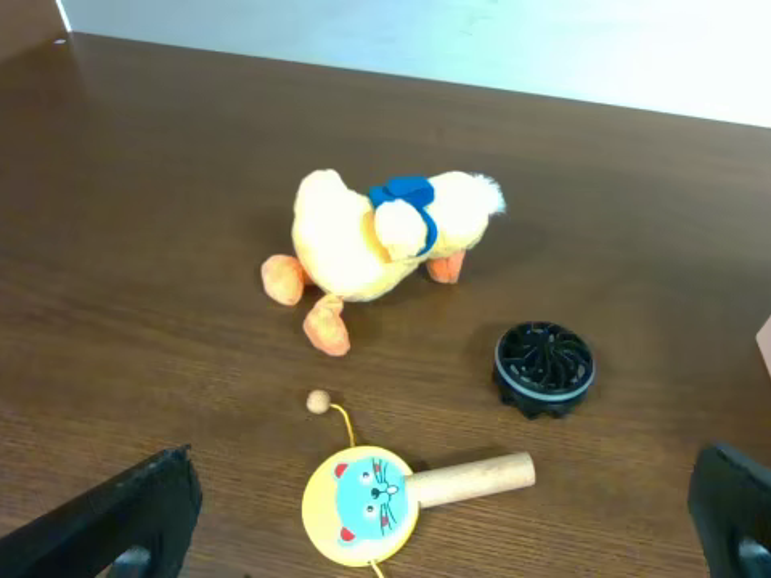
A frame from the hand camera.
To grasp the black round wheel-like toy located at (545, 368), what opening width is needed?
around 5 cm
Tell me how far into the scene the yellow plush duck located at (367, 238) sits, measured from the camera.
around 28 cm
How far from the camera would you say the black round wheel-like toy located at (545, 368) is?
around 27 cm
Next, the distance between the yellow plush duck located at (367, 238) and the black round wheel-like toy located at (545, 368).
around 12 cm
